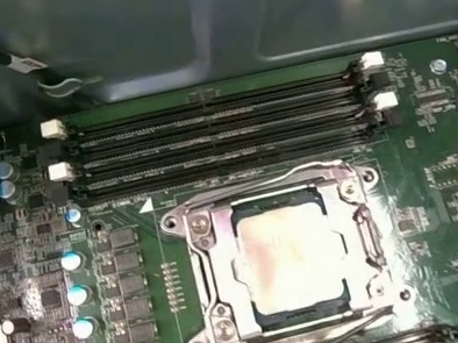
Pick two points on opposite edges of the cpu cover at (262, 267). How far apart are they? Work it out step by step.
Real size ≈ 8.5 cm
Edge pixels: (197, 286), (380, 234)
Size in pixels = sqrt((380 - 197)^2 + (286 - 234)^2) = 190 px
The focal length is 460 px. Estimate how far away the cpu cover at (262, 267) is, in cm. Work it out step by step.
Distance = focal length * real size / size in pixels = 460 * 8.5 / 190 = 20.6 cm
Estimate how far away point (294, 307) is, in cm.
19.5
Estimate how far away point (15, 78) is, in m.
0.183
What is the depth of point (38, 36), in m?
0.167
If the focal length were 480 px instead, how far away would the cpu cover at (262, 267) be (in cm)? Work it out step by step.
Distance = focal length * real size / size in pixels = 480 * 8.5 / 190 = 21.5 cm
